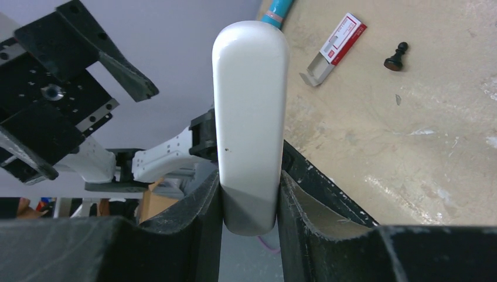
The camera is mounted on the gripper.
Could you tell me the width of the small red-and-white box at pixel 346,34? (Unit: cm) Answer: 3.9
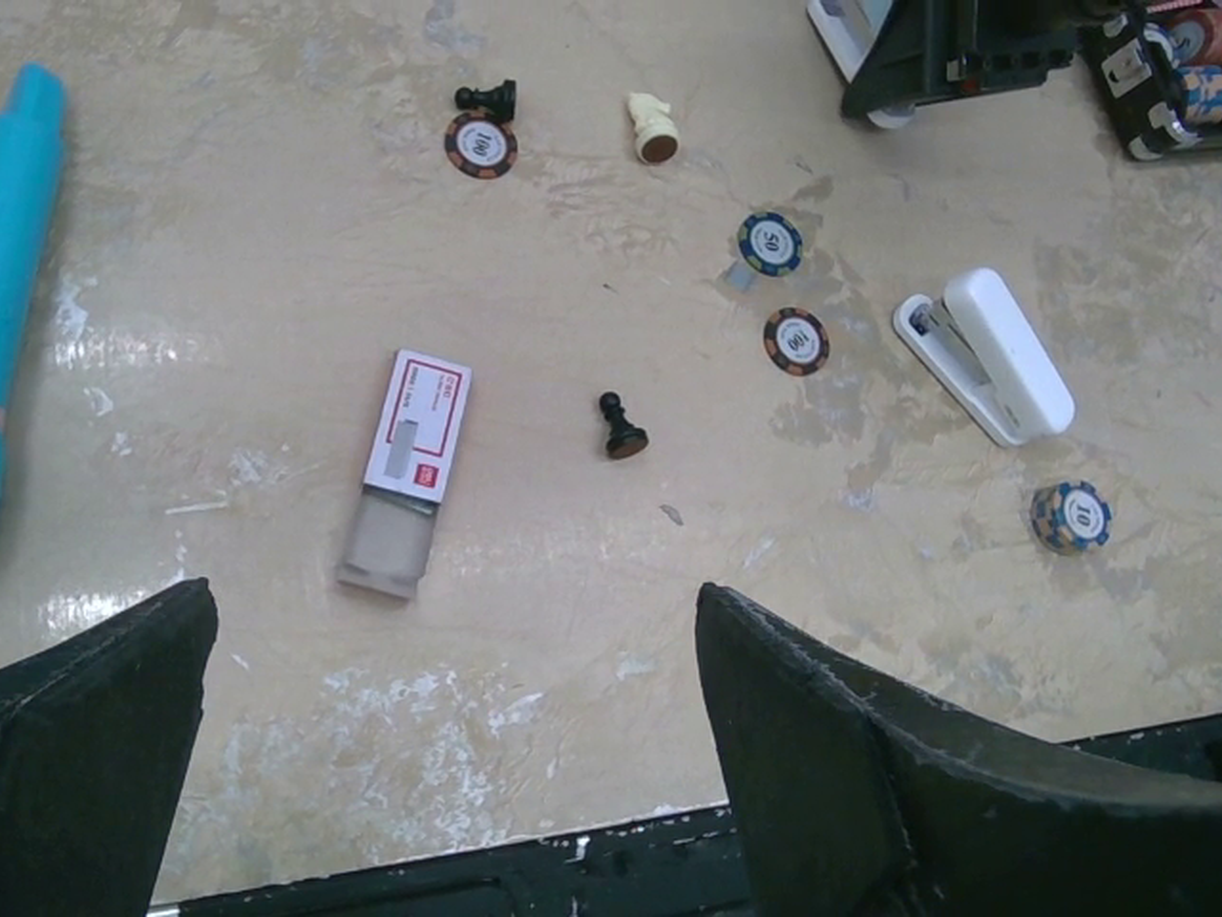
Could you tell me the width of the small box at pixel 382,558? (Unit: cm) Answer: 3.7
